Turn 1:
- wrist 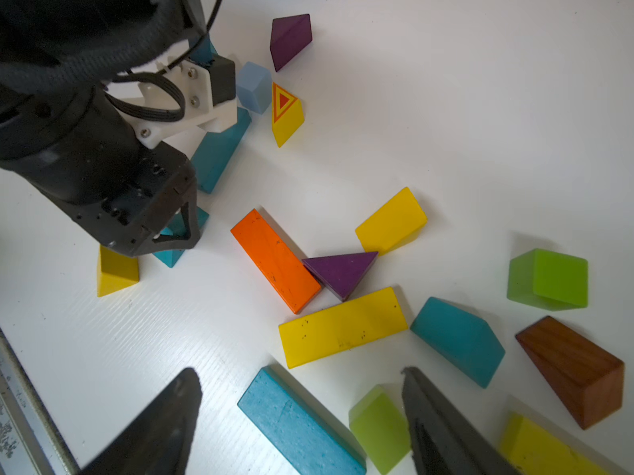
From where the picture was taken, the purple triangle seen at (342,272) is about 20cm away.
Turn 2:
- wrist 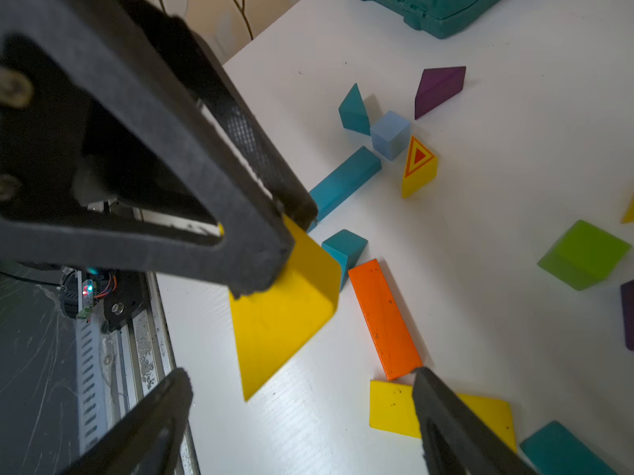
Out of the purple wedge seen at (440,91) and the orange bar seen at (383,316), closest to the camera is the orange bar.
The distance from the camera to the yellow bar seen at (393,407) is 20cm.
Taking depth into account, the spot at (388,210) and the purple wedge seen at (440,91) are 14cm apart.
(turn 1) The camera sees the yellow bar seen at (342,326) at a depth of 20cm.
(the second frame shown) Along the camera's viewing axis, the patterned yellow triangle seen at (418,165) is 26cm out.
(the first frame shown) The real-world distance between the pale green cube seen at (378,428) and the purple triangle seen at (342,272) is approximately 9cm.
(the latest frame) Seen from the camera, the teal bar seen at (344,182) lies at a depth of 29cm.
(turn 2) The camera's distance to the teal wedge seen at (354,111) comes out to 31cm.
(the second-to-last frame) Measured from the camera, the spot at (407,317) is 21cm away.
